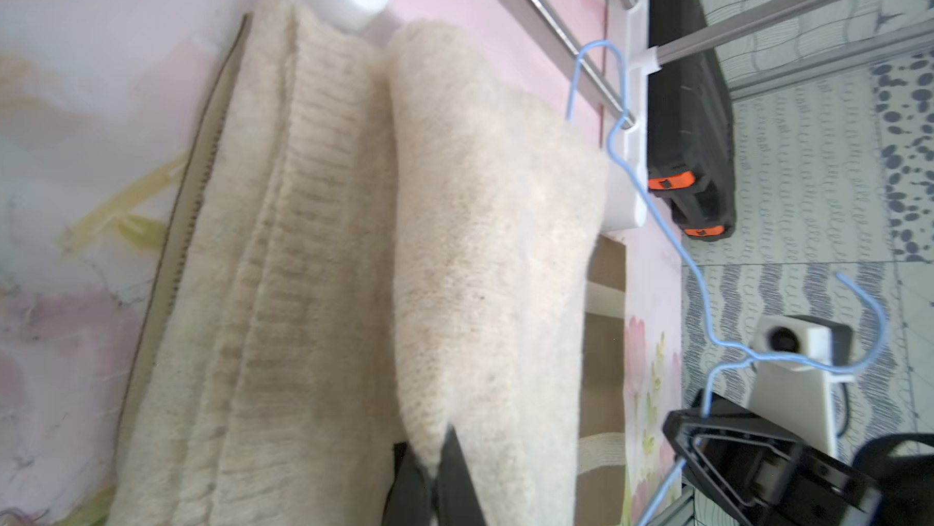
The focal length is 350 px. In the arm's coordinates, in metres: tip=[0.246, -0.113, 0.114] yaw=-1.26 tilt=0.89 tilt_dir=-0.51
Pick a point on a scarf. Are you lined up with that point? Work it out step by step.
Scarf: at (480, 244)
Where the gripper would land if it went straight down: (330, 391)
Error right in the picture ≈ 0.011 m
Error up in the picture ≈ 0.051 m
Picture right, in the arm's axes = (cos(yaw), sin(yaw)) = (cos(-1.26), sin(-1.26)) = (0.306, -0.952)
Picture up, in the arm's axes = (-sin(yaw), cos(yaw)) = (0.952, 0.306)
Move = error right × picture right + error up × picture up = 0.011 × (0.306, -0.952) + 0.051 × (0.952, 0.306) = (0.052, 0.005) m
New position = tip + move = (0.246, -0.113) + (0.052, 0.005) = (0.298, -0.108) m
Length of the move = √(0.052² + 0.005²) = 0.052 m
Lined up (within 0.02 m)? 0.052 ≥ 0.02, so no
